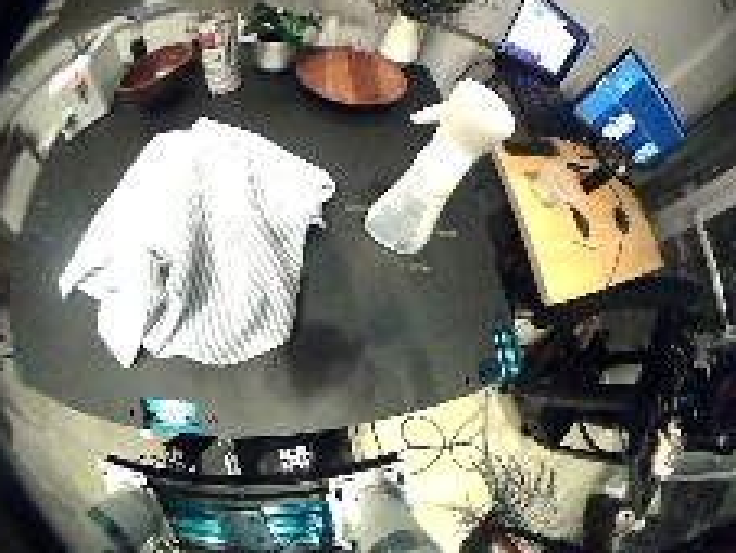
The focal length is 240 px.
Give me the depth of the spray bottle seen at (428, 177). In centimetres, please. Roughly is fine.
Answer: 22
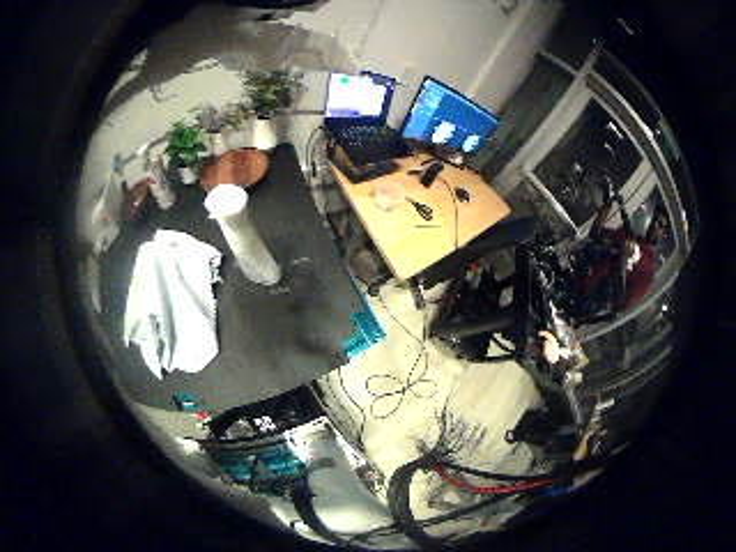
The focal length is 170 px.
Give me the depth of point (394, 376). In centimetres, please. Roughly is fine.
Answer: 95
